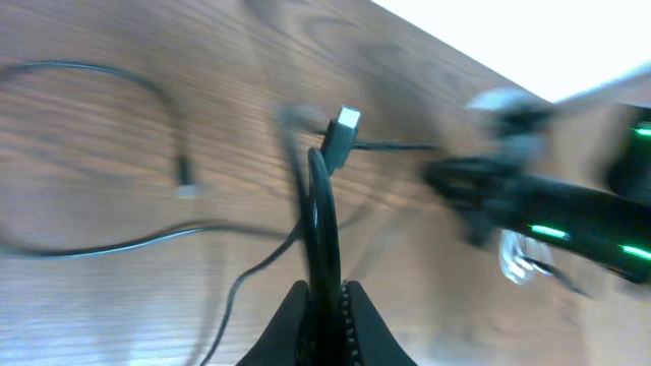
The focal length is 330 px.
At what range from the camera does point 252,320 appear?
1.151 feet

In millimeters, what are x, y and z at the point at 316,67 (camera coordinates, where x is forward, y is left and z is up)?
(463, 16, 163)

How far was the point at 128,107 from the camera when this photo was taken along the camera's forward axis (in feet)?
1.040

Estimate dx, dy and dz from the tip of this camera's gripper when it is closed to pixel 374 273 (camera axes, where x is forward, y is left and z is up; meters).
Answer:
(0.364, -0.066, -0.092)

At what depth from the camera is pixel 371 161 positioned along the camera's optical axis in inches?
19.44

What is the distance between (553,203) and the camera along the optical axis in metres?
0.273

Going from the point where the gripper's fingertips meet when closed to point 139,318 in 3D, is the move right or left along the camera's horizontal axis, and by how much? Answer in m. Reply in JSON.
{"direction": "left", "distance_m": 0.168}

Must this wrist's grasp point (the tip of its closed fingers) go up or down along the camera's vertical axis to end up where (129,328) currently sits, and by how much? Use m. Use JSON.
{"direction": "down", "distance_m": 0.094}

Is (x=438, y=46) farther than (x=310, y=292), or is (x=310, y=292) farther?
(x=438, y=46)

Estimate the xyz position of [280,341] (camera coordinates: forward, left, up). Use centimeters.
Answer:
(6.2, 0.9, -3.0)

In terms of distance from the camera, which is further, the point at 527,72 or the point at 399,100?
the point at 527,72

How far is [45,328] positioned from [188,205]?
5.68 inches

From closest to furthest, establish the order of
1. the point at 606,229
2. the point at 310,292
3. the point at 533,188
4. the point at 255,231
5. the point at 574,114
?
the point at 310,292 < the point at 606,229 < the point at 533,188 < the point at 255,231 < the point at 574,114

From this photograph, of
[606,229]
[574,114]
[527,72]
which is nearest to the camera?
[606,229]

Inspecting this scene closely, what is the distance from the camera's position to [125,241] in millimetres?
296

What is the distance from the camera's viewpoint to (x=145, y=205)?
0.311m

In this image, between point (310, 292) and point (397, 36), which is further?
point (397, 36)

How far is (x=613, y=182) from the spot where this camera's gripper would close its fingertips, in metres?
0.270

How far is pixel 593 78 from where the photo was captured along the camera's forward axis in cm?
82.4

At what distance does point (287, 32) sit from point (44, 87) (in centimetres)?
27.8

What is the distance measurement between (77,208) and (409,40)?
1.850 ft

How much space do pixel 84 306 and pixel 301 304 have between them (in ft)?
0.939

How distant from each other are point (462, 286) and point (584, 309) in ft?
1.716

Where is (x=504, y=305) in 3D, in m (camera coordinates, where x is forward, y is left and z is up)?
(0.632, -0.339, -0.235)

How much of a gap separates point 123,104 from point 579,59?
0.908 metres

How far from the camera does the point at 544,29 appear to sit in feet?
2.123

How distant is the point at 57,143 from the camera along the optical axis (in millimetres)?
280
